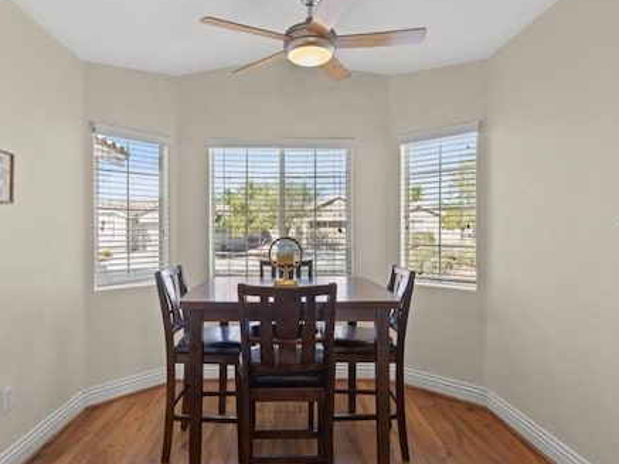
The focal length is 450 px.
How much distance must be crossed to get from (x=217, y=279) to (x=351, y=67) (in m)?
2.01

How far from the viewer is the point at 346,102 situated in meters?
3.80

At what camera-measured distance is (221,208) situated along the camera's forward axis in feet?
12.4

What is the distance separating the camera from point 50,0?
241 cm

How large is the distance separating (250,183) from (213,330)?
56.2 inches

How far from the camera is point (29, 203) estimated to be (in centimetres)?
252

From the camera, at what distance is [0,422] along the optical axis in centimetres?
222

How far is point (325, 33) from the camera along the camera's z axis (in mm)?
2290

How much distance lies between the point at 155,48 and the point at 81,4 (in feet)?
2.19

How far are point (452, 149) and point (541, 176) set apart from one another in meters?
0.90

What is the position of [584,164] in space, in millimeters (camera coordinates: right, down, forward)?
(1381, -339, 2362)

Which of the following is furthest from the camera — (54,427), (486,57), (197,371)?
(486,57)

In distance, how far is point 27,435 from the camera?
244 cm

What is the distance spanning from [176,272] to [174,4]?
5.20 feet

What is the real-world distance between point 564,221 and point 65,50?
327cm

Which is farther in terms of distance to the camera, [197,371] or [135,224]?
[135,224]

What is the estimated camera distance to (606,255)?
2204 mm

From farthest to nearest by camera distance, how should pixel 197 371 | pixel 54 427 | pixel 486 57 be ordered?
pixel 486 57 → pixel 54 427 → pixel 197 371

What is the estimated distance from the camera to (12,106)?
234 cm

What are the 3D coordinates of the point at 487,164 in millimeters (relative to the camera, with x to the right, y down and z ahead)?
(1275, -483, 3321)

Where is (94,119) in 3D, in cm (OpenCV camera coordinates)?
(-159, -83, 323)

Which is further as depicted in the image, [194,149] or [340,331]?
[194,149]

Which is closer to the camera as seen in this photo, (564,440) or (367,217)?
(564,440)
